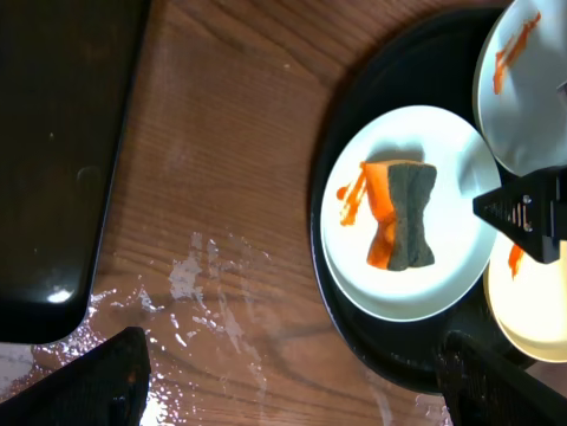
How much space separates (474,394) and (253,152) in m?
0.246

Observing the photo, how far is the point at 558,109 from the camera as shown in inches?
14.21

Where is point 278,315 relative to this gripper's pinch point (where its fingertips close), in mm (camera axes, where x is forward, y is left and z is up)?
(229, 6, -52)

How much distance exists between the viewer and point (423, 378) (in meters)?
0.367

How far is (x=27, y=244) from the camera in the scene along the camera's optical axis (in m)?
0.259

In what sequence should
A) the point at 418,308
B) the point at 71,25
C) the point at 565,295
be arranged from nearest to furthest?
the point at 71,25 → the point at 418,308 → the point at 565,295

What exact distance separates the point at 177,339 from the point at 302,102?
21.0 cm

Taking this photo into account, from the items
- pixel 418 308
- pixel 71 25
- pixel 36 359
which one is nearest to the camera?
pixel 71 25

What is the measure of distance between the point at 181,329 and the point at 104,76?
19.1 cm

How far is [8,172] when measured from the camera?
0.822 ft

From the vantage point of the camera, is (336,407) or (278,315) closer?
(278,315)

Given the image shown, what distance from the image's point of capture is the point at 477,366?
76mm

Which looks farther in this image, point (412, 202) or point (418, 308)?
point (418, 308)

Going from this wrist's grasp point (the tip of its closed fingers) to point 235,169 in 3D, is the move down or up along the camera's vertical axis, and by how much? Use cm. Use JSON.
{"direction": "up", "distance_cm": 6.7}

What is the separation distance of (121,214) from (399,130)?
23.1 cm

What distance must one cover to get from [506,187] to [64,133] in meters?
0.318

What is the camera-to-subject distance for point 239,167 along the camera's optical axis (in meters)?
0.298

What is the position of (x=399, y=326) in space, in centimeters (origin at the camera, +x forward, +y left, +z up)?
(35.7, -11.0, -10.6)

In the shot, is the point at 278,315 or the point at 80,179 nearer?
the point at 80,179

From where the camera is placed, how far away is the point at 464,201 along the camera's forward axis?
0.357 m

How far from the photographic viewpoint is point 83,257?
0.271 meters

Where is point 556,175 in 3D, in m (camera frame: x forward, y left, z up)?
(0.244, -0.180, 0.024)

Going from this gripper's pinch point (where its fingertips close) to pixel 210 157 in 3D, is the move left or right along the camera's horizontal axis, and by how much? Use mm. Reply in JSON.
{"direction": "left", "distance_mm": 56}

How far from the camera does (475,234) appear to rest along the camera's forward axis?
1.180ft

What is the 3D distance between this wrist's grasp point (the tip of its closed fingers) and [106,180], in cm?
22.1

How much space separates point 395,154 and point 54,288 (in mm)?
282

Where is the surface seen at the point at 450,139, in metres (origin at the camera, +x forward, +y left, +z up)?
(0.337, -0.149, 0.066)
